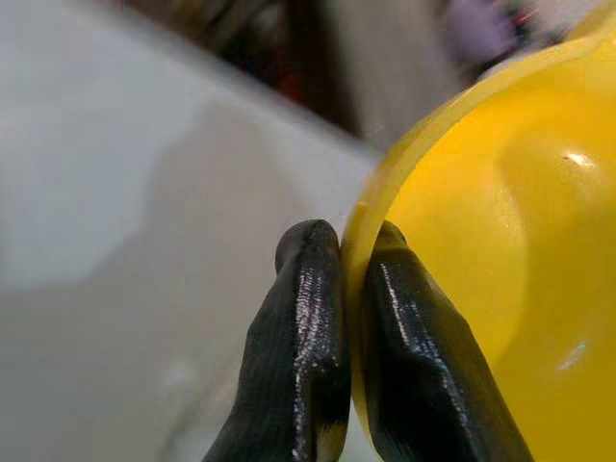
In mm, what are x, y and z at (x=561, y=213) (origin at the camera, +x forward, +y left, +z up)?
(139, -90, 4)

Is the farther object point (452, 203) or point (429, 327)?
point (452, 203)

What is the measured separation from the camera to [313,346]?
0.059 metres

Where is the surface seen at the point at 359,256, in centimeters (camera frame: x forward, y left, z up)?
(7.7, -1.0, -0.6)

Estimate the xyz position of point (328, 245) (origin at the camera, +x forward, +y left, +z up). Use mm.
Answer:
(76, -4, -4)

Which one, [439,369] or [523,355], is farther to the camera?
[523,355]

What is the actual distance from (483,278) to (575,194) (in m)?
0.046

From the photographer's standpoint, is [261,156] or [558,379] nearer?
[558,379]

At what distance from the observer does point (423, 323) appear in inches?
2.43

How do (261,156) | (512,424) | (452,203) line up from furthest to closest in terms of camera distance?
(261,156), (452,203), (512,424)

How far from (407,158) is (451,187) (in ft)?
0.169

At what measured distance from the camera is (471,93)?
80 mm

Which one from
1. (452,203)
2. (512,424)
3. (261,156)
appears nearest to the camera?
(512,424)

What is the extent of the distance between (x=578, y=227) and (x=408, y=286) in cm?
10.9

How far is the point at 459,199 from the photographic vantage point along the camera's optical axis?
0.125m

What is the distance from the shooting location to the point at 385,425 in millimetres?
64

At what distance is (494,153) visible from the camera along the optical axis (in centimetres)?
12.6

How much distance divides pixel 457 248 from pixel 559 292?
0.048 metres

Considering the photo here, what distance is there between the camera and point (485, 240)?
13.1 cm

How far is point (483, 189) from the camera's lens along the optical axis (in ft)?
0.421

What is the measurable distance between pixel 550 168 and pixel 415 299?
100 millimetres

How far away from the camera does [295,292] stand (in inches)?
2.56
